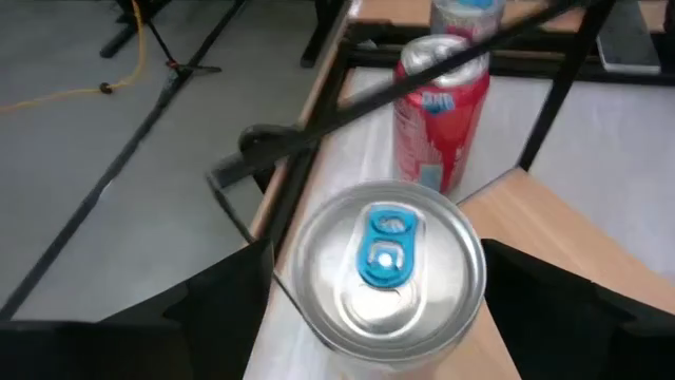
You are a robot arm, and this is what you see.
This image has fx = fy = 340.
Would you say the can located at column 390, row 259 is less than 3 cm from the gripper's fingertips? Answer yes or no.
yes
